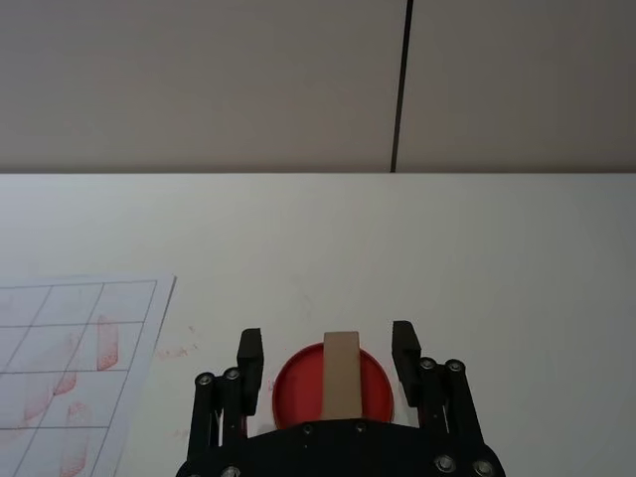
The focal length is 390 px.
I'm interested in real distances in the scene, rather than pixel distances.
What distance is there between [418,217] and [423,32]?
0.147 meters

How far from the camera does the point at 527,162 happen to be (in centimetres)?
37.3

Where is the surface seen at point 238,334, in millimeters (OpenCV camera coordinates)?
(-56, 65, 266)

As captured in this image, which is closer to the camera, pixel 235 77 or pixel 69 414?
pixel 69 414

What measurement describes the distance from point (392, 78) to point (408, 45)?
0.028 meters

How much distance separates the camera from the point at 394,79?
12.98 inches

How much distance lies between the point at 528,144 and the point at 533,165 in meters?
0.025

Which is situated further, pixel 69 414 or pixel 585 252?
pixel 585 252

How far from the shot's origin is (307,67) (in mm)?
327

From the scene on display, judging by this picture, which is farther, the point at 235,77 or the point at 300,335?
the point at 235,77

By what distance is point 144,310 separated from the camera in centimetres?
27.8

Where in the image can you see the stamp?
(340, 373)

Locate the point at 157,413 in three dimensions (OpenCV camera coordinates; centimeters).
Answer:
(-9.8, 10.6, 23.4)

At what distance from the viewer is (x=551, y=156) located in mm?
368

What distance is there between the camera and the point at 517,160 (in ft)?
1.221

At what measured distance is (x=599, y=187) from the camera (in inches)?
13.88

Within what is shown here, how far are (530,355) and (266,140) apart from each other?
0.915 feet

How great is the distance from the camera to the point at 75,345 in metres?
0.261
